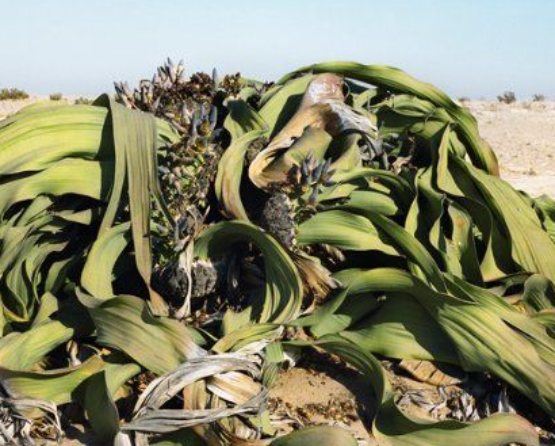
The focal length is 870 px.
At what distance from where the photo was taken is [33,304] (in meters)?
3.10

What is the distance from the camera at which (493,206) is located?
3308mm

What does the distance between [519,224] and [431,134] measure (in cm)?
57

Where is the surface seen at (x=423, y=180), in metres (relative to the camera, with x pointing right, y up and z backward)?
(0.55, 0.16, -3.34)

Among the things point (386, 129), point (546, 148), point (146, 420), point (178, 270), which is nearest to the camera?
point (146, 420)

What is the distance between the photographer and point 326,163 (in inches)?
127

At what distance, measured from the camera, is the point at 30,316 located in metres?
3.08

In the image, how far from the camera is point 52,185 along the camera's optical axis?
121 inches

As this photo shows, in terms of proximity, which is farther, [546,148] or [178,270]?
[546,148]

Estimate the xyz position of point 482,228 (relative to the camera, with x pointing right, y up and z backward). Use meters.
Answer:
(0.78, -0.02, -3.34)

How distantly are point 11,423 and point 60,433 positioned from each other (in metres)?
0.16

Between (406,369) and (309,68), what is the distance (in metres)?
1.40

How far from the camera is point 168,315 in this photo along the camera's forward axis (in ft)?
9.95

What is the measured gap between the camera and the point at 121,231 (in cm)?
302

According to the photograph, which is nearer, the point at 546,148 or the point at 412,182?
the point at 412,182

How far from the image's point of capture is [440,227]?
3.32 meters

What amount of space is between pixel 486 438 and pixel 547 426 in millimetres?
342

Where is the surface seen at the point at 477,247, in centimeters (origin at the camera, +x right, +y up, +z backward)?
(79, -10, -346)

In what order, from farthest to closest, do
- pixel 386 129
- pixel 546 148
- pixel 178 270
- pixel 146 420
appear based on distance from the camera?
pixel 546 148 > pixel 386 129 > pixel 178 270 > pixel 146 420

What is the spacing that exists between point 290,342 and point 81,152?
103cm

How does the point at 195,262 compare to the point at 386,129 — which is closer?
the point at 195,262

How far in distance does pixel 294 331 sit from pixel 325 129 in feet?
2.60

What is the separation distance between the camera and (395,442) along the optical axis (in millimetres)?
2752
